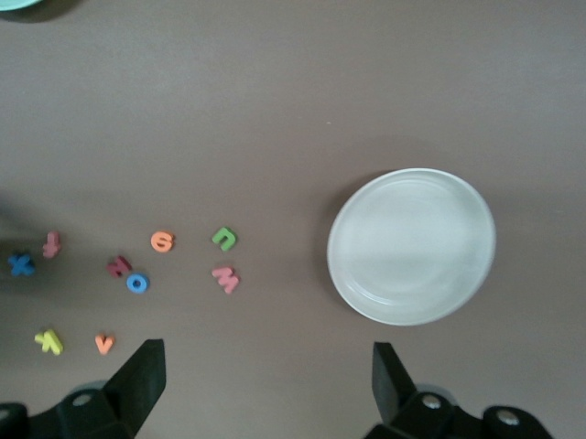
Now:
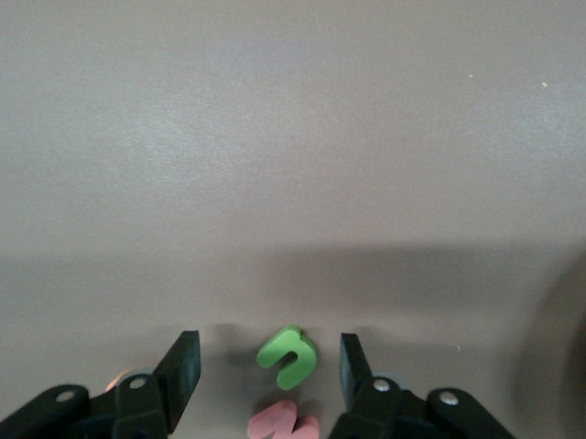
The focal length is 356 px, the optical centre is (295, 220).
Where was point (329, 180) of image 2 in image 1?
[240, 156]
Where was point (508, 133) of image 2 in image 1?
[313, 140]
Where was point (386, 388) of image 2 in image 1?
on the gripper
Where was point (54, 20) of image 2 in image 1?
[120, 79]
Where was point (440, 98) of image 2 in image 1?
[286, 124]
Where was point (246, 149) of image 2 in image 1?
[206, 142]
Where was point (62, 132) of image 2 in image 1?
[126, 130]
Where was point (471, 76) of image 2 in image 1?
[299, 115]
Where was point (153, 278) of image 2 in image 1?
[168, 194]
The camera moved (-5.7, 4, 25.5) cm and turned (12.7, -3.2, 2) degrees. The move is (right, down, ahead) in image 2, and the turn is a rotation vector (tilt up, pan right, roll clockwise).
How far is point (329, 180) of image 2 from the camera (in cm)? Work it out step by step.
Match in image 1: (240, 156)
Lens distortion: small
Without the rotation = (240, 156) rotated by (-12.7, 3.2, -2) degrees = (260, 237)
Shift in x = 260 - 329 = -69 px
Pixels from centre = 260 - 295 = -35 px
Depth = (focal length × move right - pixels from centre × move ahead) / shift = (356 × (-5.7) - (-35) × 25.5) / (-69) = (-2029.2 - (-892.5)) / (-69) = -1136.7 / (-69) = 16.5 cm
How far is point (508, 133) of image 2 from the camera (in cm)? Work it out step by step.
Match in image 1: (313, 140)
Lens distortion: small
Without the rotation = (313, 140) rotated by (-12.7, 3.2, -2) degrees = (331, 219)
Shift in x = 331 - 508 = -177 px
Pixels from centre = 331 - 295 = 36 px
Depth = (focal length × move right - pixels from centre × move ahead) / shift = (356 × (-5.7) - 36 × 25.5) / (-177) = (-2029.2 - 918) / (-177) = -2947.2 / (-177) = 16.7 cm
